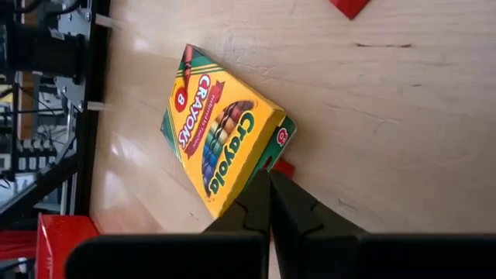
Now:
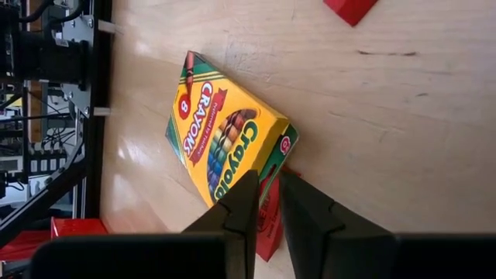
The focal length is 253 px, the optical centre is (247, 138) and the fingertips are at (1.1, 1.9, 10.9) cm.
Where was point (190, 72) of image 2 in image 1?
[188, 65]
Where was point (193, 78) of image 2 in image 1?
[191, 71]
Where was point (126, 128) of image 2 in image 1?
[120, 124]
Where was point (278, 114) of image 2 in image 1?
[275, 105]
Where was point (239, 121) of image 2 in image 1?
[236, 112]
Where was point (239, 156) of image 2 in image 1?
[234, 148]
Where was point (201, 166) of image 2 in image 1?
[195, 158]
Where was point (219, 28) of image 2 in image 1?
[219, 22]
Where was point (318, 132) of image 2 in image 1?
[315, 124]
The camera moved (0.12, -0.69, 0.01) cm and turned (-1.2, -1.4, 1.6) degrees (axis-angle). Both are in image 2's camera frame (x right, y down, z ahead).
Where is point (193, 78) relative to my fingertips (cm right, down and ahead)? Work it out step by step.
Same point in image 1: (191, 71)
Lens distortion: small
Corrected for the turn = (191, 71) rotated by (1.2, 1.4, -1.6) degrees = (195, 67)
Disparity in y = 67 - 78 = -11 px
Pixels from centre = 67 - 138 = -71 px
Depth = (focal length * move down - pixels from centre * move ahead) / disparity = (253 * (-0.69) - (-71) * 0.01) / (-11) = (-174.57 - (-0.71)) / (-11) = -173.86 / (-11) = 15.8 cm
Right of the camera = (x - centre x) * depth / focal length = (193 - 247) * 15.8 / 253 = -3.4 cm
Down from the camera = (y - centre y) * depth / focal length = (78 - 138) * 15.8 / 253 = -3.7 cm
From the fingertips = (right, down, depth) - fingertips = (-3.4, -3.7, 15.8) - (1.1, 1.9, 10.9) = (-4.5, -5.6, 4.9) cm
Between the fingers? no
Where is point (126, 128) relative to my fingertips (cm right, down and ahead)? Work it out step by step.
Same point in image 1: (120, 124)
Lens distortion: small
Corrected for the turn = (120, 124) rotated by (1.2, 1.4, -1.6) degrees = (127, 122)
Disparity in y = 122 - 128 = -6 px, too small to triangulate
Depth by eye ≈ 28.9 cm
Right of the camera = (x - centre x) * depth / focal length = (126 - 247) * 28.9 / 253 = -13.8 cm
Down from the camera = (y - centre y) * depth / focal length = (128 - 138) * 28.9 / 253 = -1.1 cm
From the fingertips = (right, down, depth) - fingertips = (-13.8, -1.1, 28.9) - (1.1, 1.9, 10.9) = (-14.9, -3.0, 18.0) cm
Between the fingers? no
